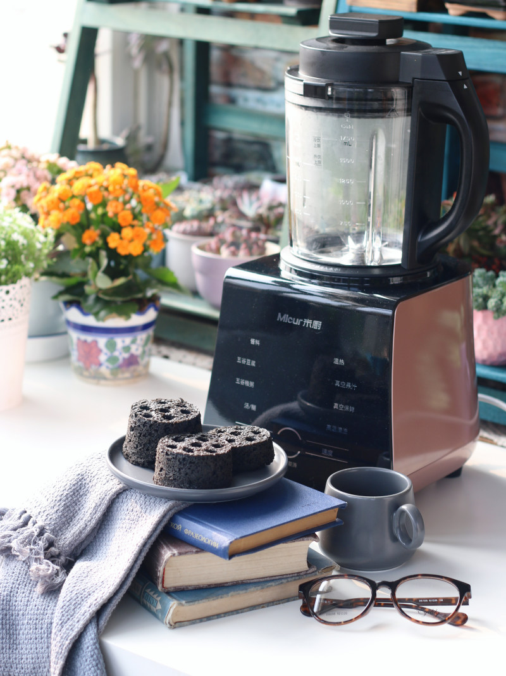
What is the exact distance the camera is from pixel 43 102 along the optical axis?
2328 mm

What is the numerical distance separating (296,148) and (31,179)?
1.81ft

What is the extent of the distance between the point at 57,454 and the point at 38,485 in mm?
105

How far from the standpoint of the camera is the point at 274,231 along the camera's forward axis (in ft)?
5.62

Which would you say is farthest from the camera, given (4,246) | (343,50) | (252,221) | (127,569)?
(252,221)

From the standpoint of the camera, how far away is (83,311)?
49.5 inches

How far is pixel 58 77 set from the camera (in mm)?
2318

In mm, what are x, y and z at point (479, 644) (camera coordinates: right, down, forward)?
(191, 258, 718)

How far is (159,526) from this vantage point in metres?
0.74

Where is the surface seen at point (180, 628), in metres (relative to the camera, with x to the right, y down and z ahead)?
(-0.06, 0.25, 0.73)

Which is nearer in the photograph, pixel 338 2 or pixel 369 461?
pixel 369 461

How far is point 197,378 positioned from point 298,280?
17.8 inches

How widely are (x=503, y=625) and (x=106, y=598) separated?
0.35 m

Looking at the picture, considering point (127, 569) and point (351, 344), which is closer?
point (127, 569)

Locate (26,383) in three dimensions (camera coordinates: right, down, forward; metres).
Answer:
(-0.35, 0.07, 1.31)

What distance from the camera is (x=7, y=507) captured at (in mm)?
871

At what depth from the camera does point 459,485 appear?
1.02 meters

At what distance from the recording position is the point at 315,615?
0.74 m

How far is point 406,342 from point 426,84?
0.26 meters

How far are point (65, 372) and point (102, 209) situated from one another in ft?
0.90

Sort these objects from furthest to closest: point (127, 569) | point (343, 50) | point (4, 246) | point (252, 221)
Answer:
point (252, 221)
point (4, 246)
point (343, 50)
point (127, 569)

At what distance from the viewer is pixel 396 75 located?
0.86 metres
